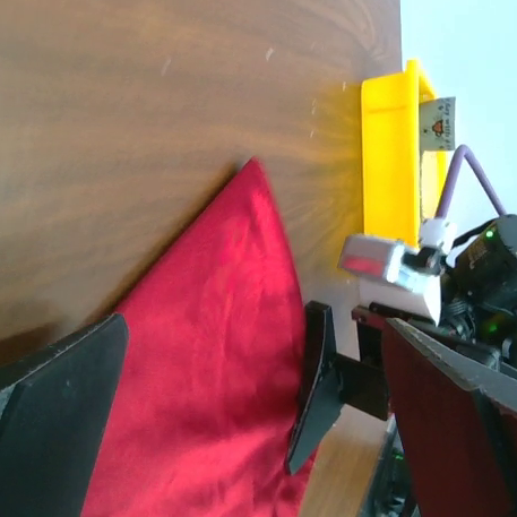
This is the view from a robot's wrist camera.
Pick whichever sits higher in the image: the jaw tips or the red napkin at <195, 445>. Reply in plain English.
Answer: In the image, the jaw tips appear higher than the red napkin at <195, 445>.
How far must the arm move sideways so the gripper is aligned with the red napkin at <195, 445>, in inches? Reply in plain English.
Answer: Centering the tool tip on the red napkin at <195, 445> calls for a sideways translation of 1.2 in to the left.
